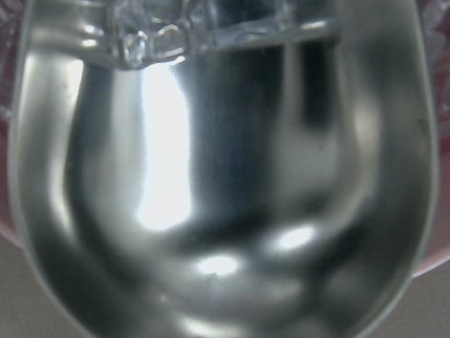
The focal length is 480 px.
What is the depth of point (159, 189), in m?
0.122
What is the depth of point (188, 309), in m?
0.117
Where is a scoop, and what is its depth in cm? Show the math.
Position in the image: (223, 207)
Edge pixels: (20, 234), (426, 234)
Size in the image = 426 - 20 = 406 px
True size ≈ 9.5 cm
Depth = focal length · true size / size in the image = 480 · 9.5 / 406 = 11.2 cm
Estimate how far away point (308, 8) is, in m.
0.119
